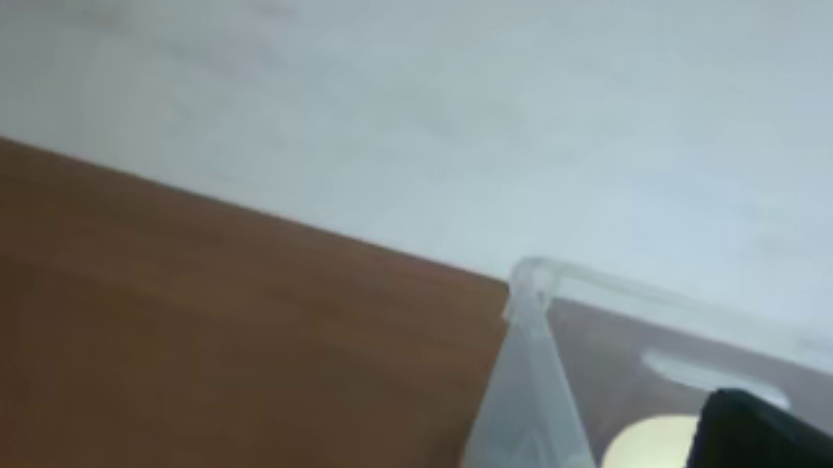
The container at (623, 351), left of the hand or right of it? right
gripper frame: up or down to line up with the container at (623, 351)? down
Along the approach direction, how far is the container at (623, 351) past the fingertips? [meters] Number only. 0.31
